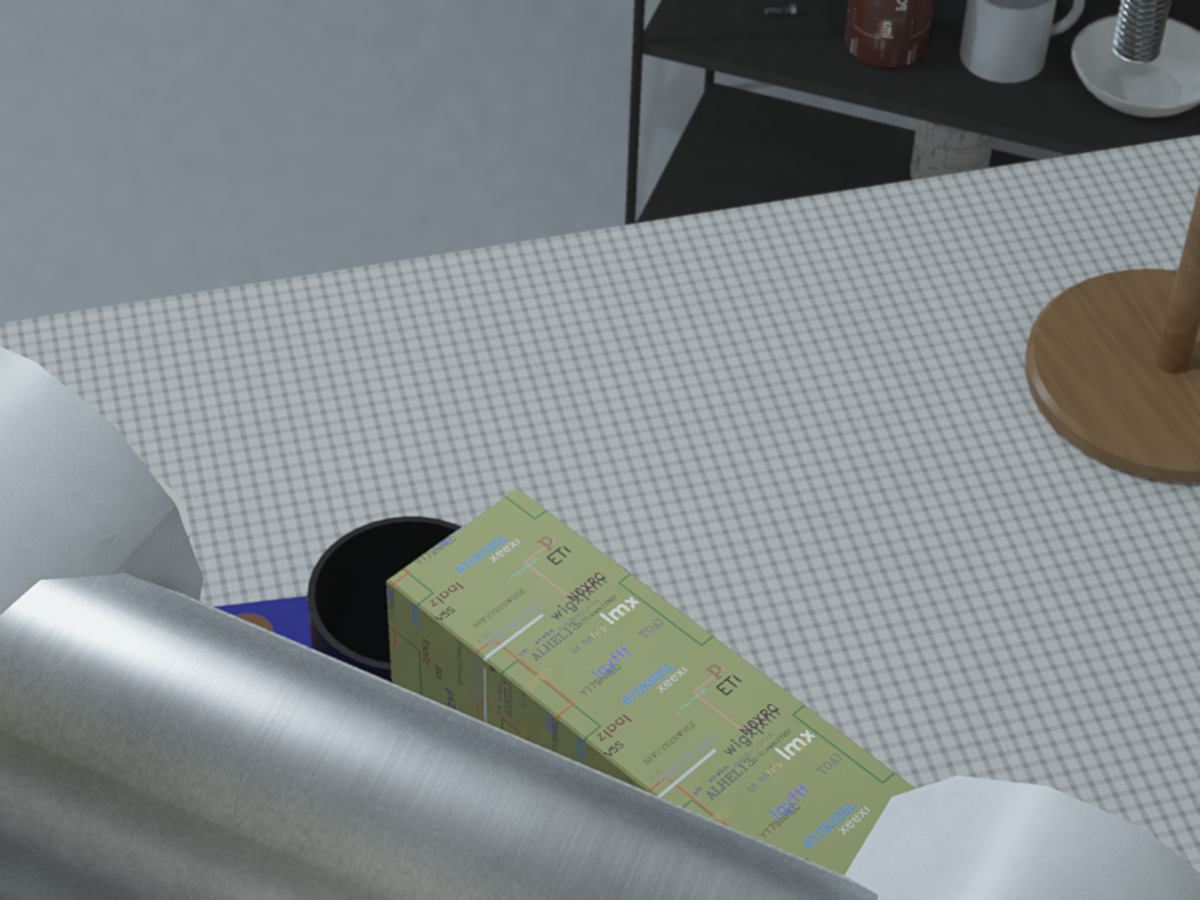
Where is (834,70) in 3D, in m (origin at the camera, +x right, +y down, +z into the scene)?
(0.218, -0.352, 2.430)

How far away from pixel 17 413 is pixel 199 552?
2.059 feet

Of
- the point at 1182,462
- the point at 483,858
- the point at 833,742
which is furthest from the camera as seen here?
the point at 1182,462

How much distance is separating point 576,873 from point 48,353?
2.647 ft

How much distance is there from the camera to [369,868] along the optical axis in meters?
0.580

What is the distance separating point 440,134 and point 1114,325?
4.920 ft

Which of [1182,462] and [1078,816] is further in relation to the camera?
[1182,462]

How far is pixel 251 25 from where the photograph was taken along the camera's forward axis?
2.871 m

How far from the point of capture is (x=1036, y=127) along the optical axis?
7.808 ft

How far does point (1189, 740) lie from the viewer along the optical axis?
1.175 meters

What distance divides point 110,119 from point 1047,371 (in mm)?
1648

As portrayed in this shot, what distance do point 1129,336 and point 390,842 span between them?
0.830 m

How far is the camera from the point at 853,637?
1212mm

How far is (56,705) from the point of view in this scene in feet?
1.926

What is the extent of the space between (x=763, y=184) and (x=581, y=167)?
7.52 inches

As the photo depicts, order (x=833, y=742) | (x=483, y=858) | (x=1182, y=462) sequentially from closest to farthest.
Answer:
(x=483, y=858)
(x=833, y=742)
(x=1182, y=462)

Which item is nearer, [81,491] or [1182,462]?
[81,491]

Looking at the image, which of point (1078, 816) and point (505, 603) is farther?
point (505, 603)

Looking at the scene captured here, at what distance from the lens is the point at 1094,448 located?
1287 millimetres

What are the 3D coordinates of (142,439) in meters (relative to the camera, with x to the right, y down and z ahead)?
(-0.225, -0.005, 1.288)

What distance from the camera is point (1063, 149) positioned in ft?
7.785

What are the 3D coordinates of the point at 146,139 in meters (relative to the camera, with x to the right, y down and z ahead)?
(-0.474, -0.324, 2.734)

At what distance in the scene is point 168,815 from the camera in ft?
1.910
